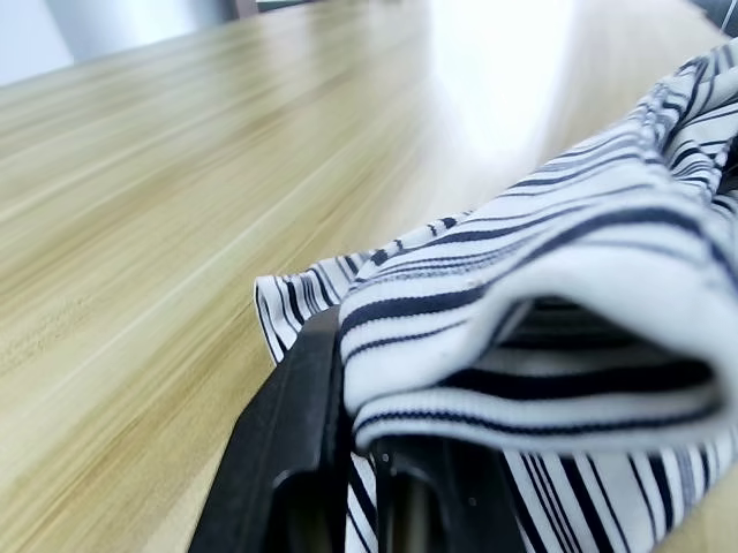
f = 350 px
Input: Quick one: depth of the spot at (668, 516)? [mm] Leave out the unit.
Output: 101
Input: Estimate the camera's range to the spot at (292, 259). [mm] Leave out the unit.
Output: 214
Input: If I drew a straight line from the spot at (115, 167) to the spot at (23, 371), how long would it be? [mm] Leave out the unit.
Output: 226
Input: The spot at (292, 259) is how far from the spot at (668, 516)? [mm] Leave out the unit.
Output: 197
